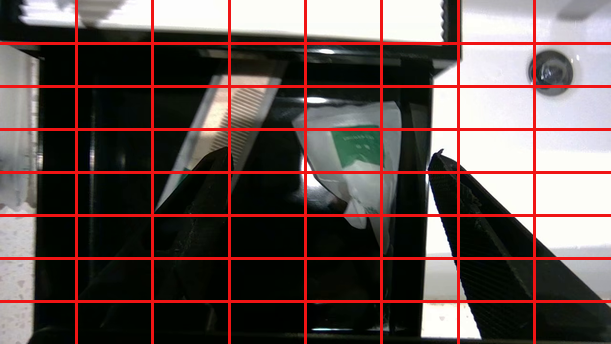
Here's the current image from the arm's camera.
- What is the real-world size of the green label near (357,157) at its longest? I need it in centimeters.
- Approximately 2.9 centimetres.
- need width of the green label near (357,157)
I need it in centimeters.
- Approximately 2.1 centimetres.
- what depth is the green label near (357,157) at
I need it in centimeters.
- Approximately 18.0 centimetres.
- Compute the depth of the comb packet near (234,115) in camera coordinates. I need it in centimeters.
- Approximately 19.2 centimetres.
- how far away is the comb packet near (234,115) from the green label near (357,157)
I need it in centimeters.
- Approximately 8.1 centimetres.
